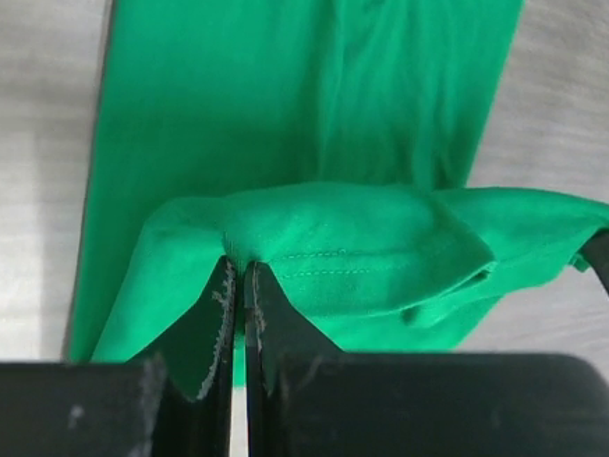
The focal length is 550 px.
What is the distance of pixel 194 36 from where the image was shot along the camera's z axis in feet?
0.668

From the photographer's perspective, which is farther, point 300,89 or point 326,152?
point 326,152

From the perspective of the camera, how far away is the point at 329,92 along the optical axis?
250 millimetres

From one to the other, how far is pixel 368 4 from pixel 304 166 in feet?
0.257

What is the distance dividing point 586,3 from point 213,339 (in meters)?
0.345

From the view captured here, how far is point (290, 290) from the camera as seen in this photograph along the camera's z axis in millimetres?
171

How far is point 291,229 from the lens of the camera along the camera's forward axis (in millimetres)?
164

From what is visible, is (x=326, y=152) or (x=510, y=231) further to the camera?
(x=326, y=152)

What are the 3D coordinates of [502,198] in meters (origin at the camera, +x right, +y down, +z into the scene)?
(0.083, -0.013, 0.238)

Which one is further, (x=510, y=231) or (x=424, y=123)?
(x=424, y=123)

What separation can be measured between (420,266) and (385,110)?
0.106m

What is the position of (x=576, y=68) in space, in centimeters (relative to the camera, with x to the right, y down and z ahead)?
(17.2, -10.2, 35.6)

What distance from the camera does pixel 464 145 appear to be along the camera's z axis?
315 mm

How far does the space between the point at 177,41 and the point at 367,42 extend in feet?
0.307

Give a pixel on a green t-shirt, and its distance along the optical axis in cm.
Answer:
(367, 261), 18.7 cm

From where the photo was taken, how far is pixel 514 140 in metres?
0.349

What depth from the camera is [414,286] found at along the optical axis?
19.3 centimetres

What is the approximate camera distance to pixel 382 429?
0.032m
